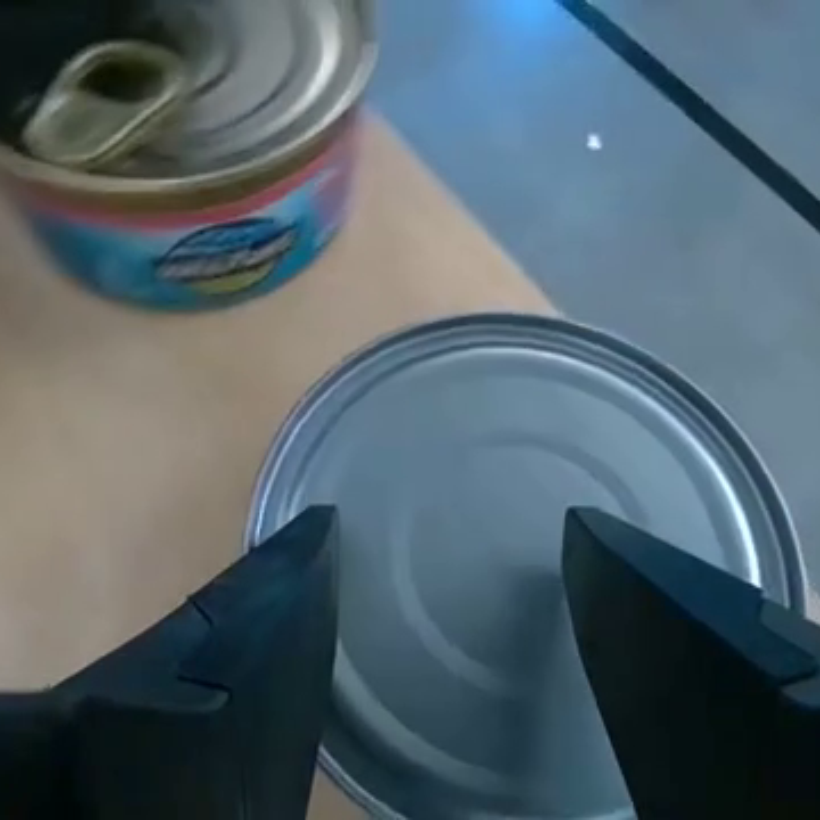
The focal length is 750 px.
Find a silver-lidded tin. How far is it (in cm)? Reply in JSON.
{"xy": [497, 420], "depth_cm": 11.6}
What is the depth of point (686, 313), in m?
1.42
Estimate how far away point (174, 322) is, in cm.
15.7
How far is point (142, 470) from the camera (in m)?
0.14
